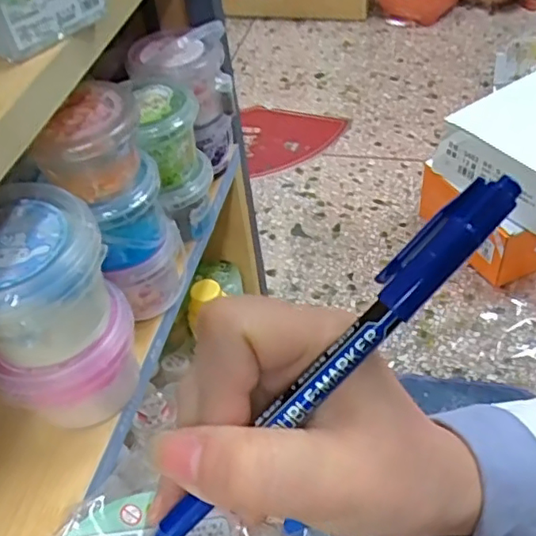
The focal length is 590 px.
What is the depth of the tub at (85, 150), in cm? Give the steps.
Endpoints: (91, 80), (90, 204)
Physical size ≈ 9.4 cm
Apparent size = √((91 - 90)² + (204 - 80)²) = 124 px
Distance = focal length × physical size / apparent size = 590 × 9.4 / 124 = 44.7 cm
